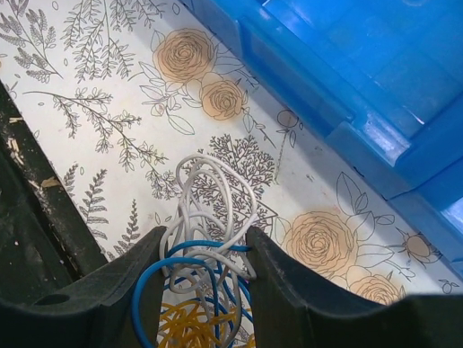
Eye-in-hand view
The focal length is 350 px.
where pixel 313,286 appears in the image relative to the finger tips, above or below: below
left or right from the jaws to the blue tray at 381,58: right
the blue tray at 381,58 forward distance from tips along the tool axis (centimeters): 11.7
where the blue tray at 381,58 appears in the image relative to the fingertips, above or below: above
